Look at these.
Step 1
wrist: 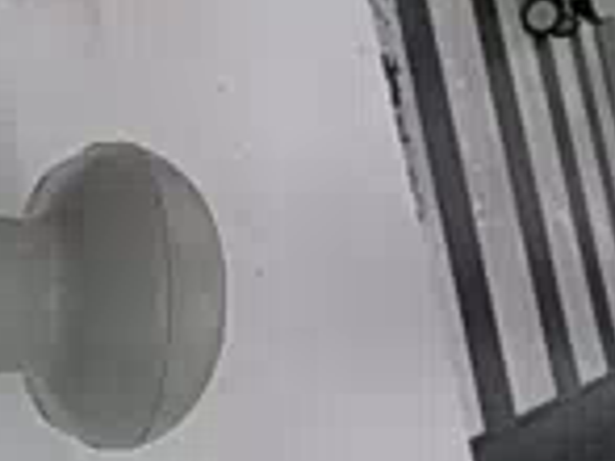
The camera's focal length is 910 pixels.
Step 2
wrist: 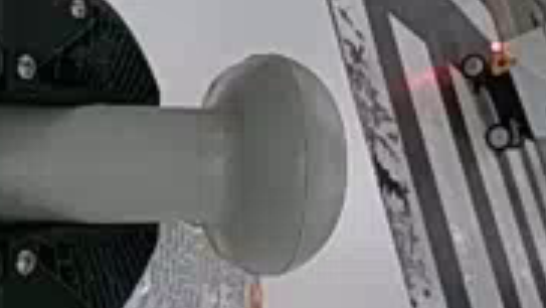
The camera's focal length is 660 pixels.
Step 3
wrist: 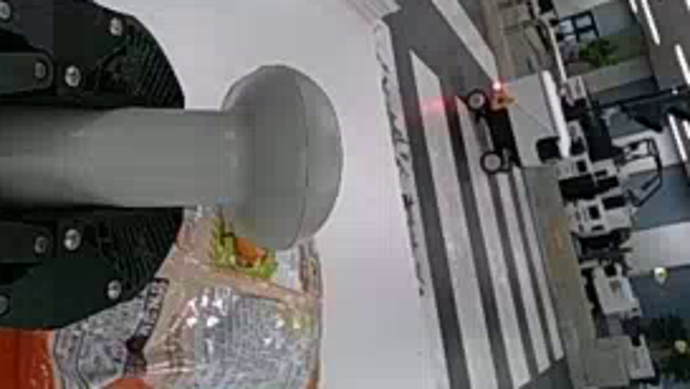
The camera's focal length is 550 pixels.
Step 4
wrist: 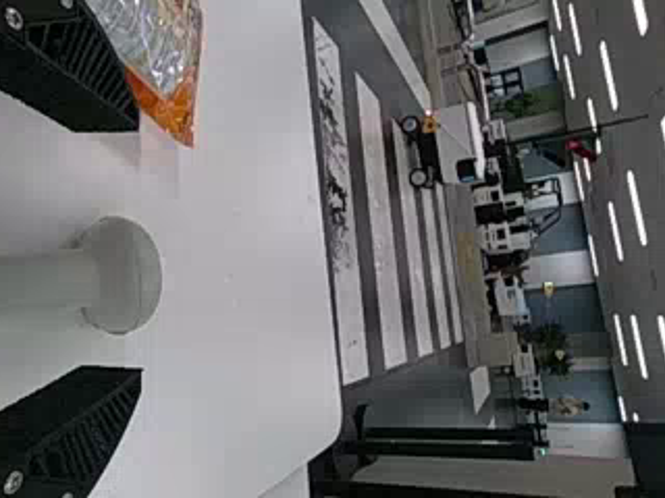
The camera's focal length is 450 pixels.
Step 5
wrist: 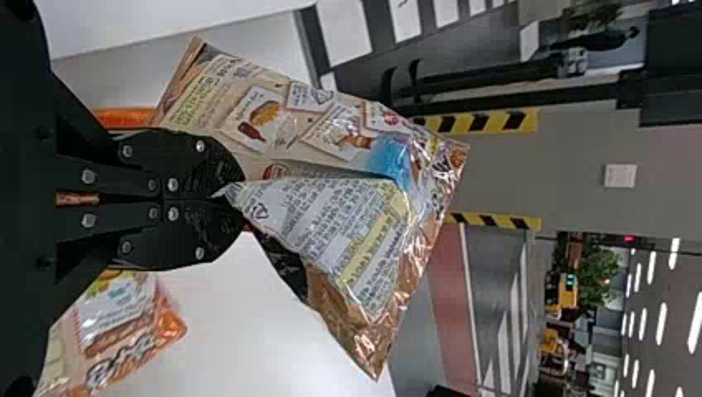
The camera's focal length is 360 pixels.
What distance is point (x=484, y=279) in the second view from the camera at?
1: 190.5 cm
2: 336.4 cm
2
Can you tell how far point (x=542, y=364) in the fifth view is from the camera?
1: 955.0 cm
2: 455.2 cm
1
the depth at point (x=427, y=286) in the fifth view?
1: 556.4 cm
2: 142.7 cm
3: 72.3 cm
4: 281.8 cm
4
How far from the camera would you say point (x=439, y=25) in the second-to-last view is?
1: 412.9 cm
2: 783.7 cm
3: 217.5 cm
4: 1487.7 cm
2
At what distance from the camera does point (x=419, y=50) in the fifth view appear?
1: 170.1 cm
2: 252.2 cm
2
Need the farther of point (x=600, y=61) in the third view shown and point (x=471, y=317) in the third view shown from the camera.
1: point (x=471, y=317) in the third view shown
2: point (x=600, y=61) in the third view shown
2
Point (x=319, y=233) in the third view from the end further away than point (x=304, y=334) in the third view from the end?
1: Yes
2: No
1
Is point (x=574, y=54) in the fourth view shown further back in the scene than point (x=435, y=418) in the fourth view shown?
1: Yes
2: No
1
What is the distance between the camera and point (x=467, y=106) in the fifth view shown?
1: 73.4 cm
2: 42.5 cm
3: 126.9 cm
3
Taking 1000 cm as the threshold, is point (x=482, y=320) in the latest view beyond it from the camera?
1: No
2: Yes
1
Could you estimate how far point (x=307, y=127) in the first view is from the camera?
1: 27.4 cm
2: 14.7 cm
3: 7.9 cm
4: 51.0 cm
4
